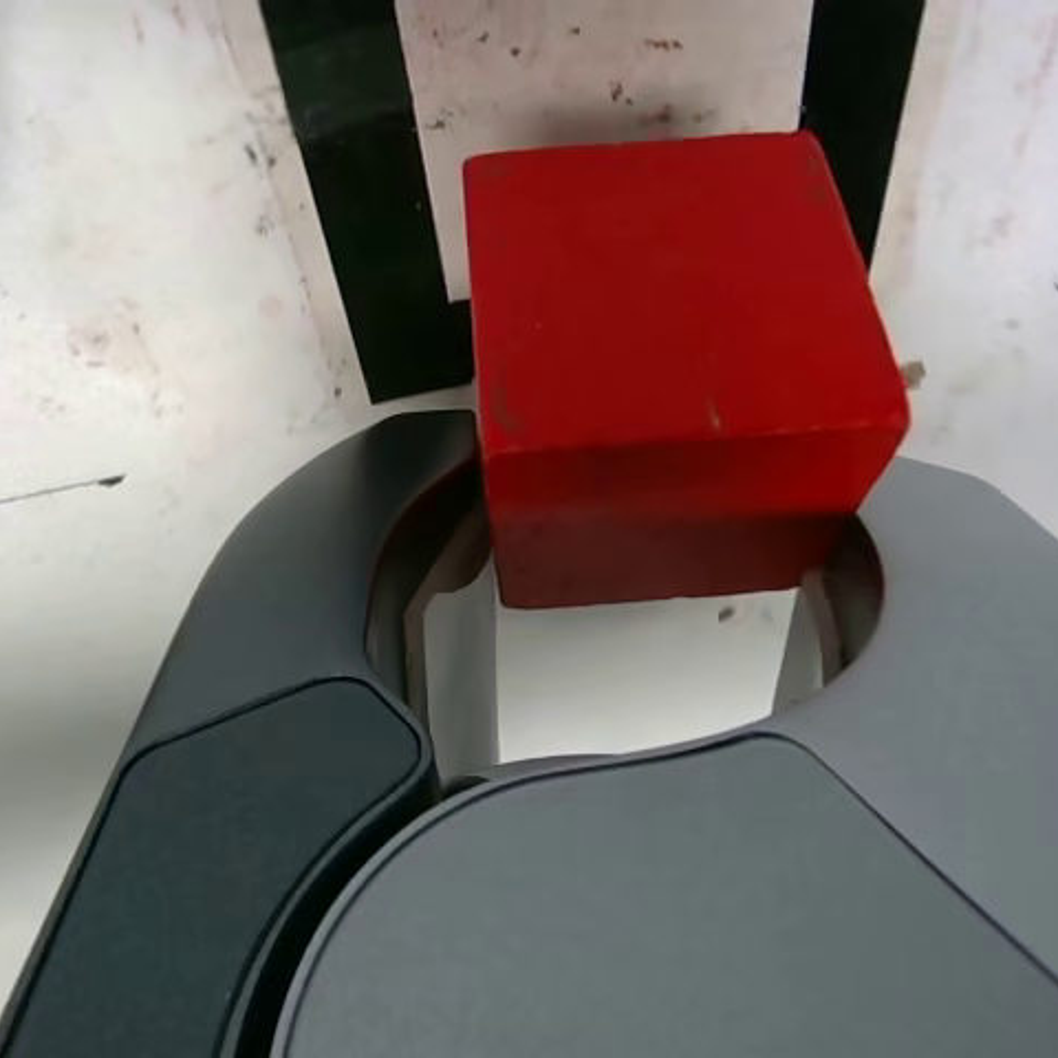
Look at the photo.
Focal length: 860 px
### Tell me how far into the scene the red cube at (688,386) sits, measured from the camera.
about 0.081 m

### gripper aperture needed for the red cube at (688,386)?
about 0.039 m

